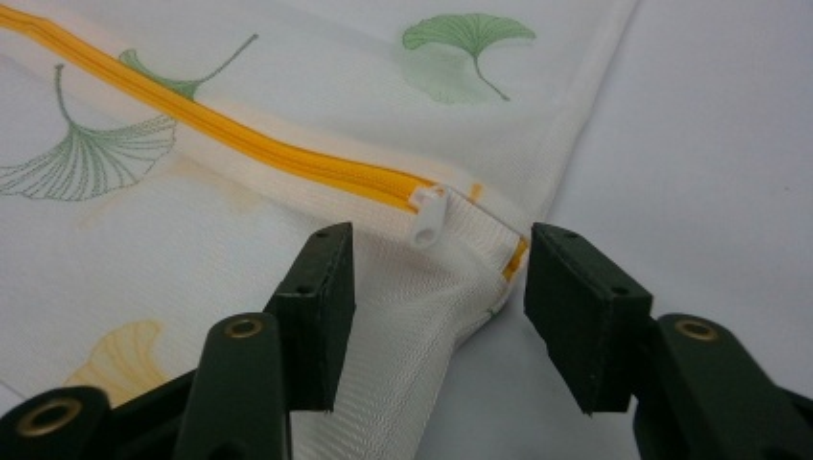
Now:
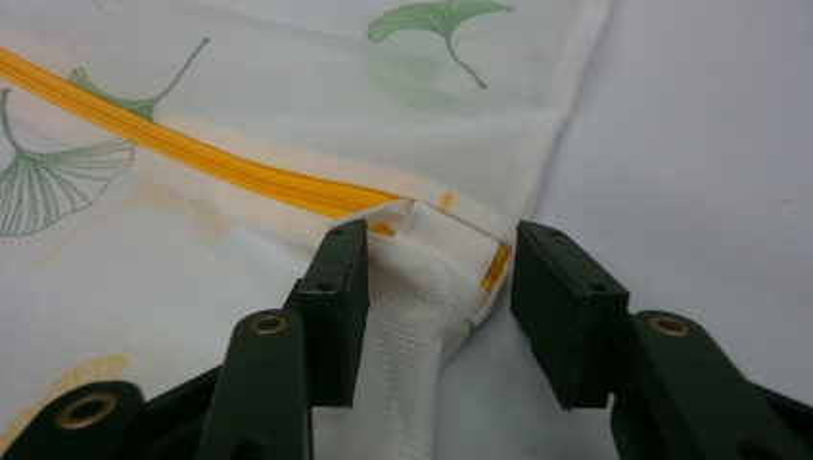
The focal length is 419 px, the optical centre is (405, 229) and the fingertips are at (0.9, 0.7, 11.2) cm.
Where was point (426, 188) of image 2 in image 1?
[455, 176]
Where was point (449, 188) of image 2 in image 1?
[477, 179]
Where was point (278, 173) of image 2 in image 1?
[311, 154]
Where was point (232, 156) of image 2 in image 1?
[266, 137]
